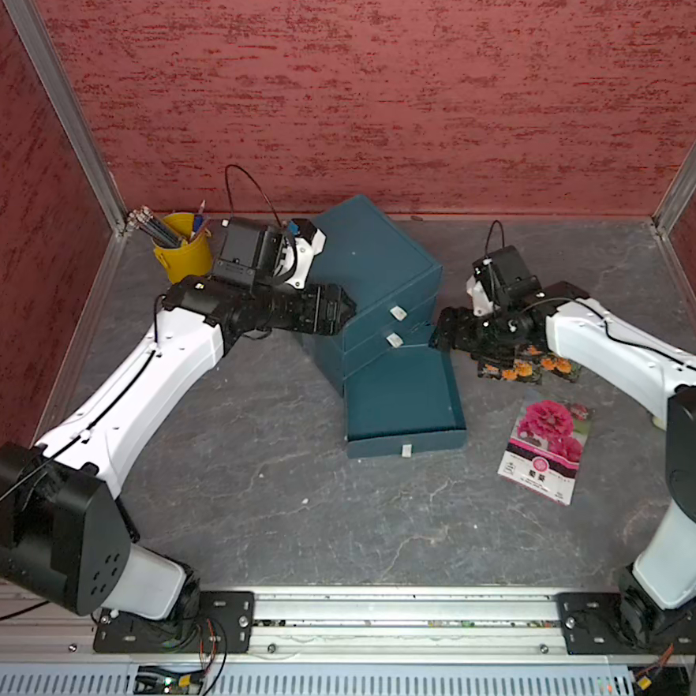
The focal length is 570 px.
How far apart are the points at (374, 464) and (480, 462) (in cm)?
16.8
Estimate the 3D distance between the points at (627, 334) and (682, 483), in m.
0.144
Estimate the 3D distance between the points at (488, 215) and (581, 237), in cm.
20.2
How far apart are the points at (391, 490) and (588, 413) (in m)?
0.353
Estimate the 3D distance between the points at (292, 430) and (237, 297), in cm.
41.8
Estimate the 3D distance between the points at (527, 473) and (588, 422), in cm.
14.4
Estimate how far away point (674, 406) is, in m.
0.493
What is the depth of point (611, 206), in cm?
125.9
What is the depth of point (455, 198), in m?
1.239
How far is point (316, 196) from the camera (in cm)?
123.8
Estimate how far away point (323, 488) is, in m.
0.870
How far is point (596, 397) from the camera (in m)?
0.977
